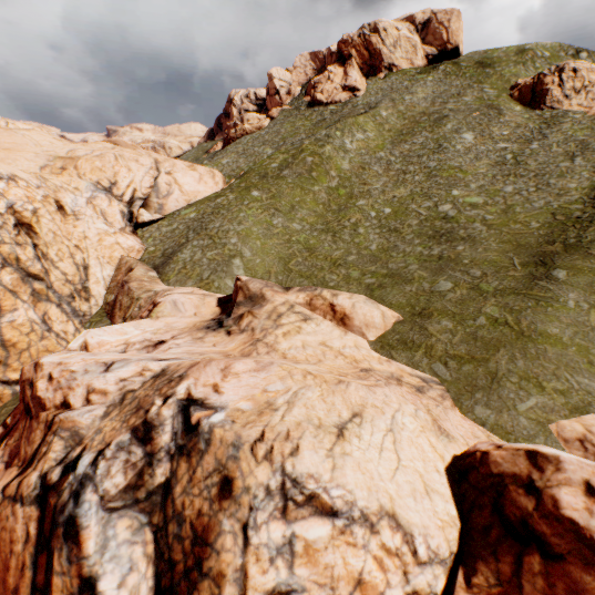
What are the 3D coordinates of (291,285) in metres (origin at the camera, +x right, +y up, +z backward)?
(-0.38, 1.03, -28.32)

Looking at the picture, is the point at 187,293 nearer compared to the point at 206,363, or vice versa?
the point at 206,363

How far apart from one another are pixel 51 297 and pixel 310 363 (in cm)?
2108

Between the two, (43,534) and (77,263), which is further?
(77,263)

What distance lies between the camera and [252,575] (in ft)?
27.4

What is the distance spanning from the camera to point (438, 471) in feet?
33.6

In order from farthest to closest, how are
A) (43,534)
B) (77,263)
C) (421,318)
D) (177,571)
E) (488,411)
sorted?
(77,263) > (421,318) > (488,411) > (43,534) > (177,571)

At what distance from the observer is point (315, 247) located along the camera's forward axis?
32.4m

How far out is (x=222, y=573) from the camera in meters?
8.47

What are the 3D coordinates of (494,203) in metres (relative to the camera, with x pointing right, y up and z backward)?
(18.01, 8.62, -30.80)

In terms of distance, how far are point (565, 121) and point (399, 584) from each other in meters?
52.7

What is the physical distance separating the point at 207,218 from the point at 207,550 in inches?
1250

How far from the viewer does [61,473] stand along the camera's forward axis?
11033mm

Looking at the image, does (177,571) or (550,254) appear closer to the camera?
(177,571)

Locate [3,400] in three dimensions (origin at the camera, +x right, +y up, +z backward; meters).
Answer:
(-18.16, -6.32, -23.67)

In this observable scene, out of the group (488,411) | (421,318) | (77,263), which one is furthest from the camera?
(77,263)

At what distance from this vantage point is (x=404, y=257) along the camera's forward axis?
92.1 feet

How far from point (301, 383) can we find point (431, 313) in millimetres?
12486

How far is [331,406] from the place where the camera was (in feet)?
35.5

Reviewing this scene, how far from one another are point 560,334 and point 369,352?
942 centimetres

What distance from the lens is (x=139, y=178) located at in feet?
128

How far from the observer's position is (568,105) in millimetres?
44029

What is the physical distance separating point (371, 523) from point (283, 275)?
72.6 ft
